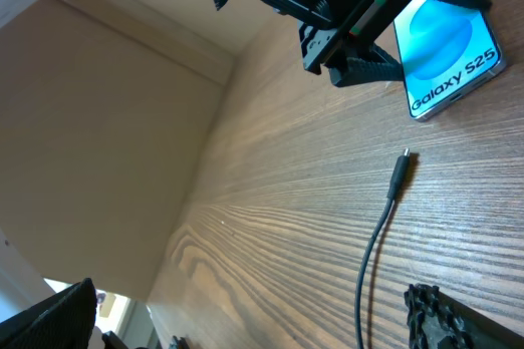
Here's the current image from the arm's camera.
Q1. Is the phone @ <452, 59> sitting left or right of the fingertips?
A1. Right

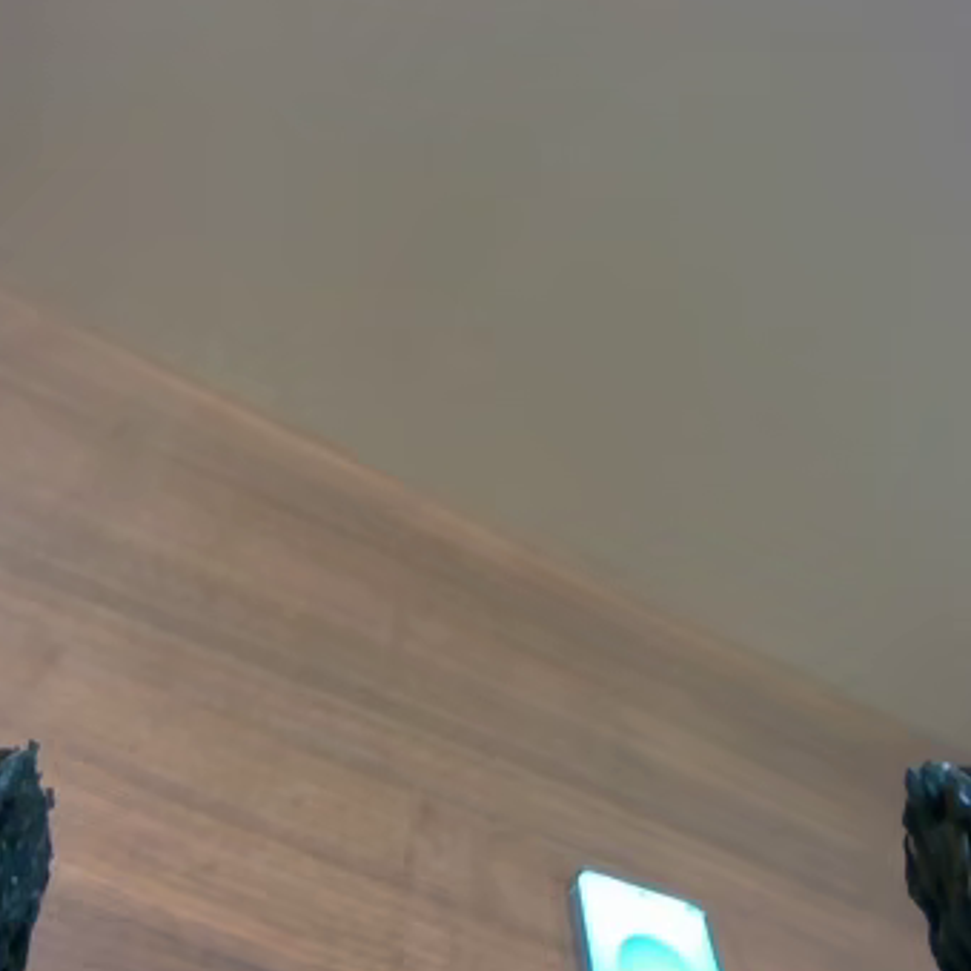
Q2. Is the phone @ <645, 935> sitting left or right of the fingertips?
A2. Right

